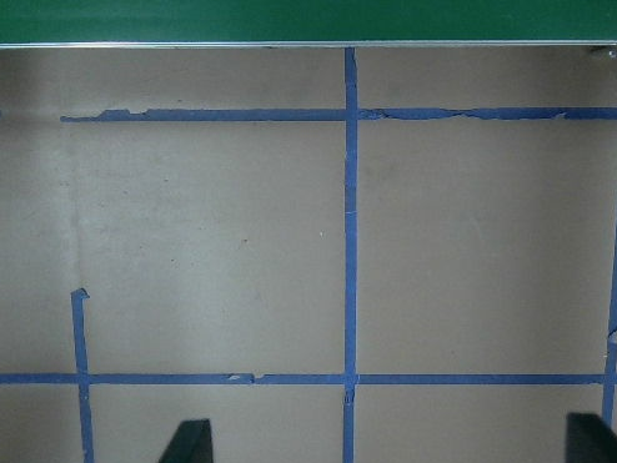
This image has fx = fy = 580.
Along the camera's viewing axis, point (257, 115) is 20 in out.
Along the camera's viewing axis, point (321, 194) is 20 in out.
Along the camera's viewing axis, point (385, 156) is 20 in out.
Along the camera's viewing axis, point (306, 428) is 22 in out.
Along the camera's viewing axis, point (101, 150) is 20 in out.
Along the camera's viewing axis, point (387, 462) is 22 in out.
